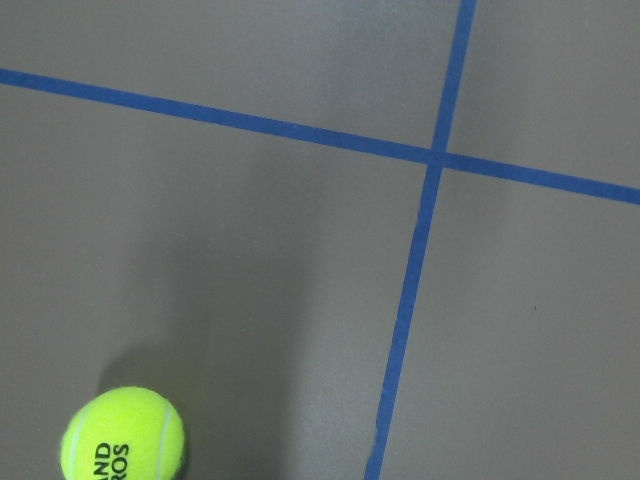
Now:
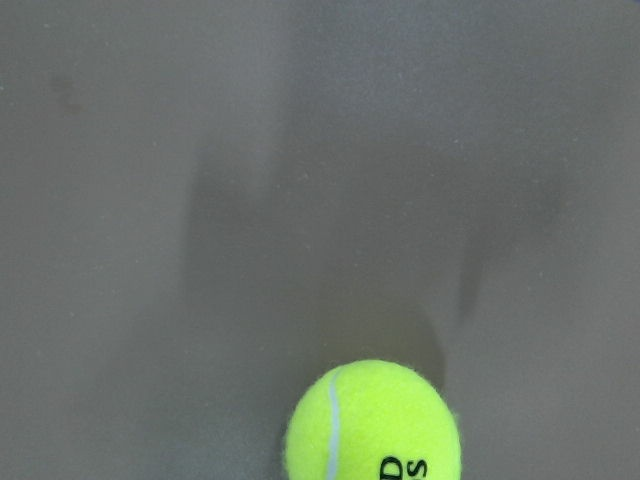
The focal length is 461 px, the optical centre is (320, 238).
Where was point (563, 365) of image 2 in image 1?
[278, 386]
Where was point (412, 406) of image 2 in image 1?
[130, 413]
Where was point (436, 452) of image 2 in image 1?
[138, 441]
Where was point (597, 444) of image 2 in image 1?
[311, 444]
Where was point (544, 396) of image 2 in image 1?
[268, 410]
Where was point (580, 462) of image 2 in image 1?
[301, 458]
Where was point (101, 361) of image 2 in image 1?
out of view
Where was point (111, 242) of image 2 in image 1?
out of view
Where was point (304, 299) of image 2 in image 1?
[99, 351]
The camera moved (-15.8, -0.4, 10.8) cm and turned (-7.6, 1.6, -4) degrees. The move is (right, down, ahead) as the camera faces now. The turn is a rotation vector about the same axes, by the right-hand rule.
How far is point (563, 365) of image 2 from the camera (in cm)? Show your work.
Match in image 1: (278, 386)
Lens distortion: small
Corrected for the turn = (278, 386) rotated by (7.6, -1.6, 4) degrees = (259, 318)
Parallax in x = 259 − 563 = -304 px
Pixels from centre = 259 − 320 = -61 px
Depth = (focal length × move right − pixels from centre × move ahead) ÷ parallax = (461 × (-15.8) − (-61) × 10.8) ÷ (-304) = (-7283.8 − (-658.8)) ÷ (-304) = -6625 ÷ (-304) = 21.8 cm
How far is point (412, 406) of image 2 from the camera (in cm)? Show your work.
Match in image 1: (130, 413)
Lens distortion: small
Corrected for the turn = (130, 413) rotated by (7.6, -1.6, 4) degrees = (113, 334)
Parallax in x = 113 − 412 = -299 px
Pixels from centre = 113 − 320 = -207 px
Depth = (focal length × move right − pixels from centre × move ahead) ÷ parallax = (461 × (-15.8) − (-207) × 10.8) ÷ (-299) = (-7283.8 − (-2235.6)) ÷ (-299) = -5048.2 ÷ (-299) = 16.9 cm
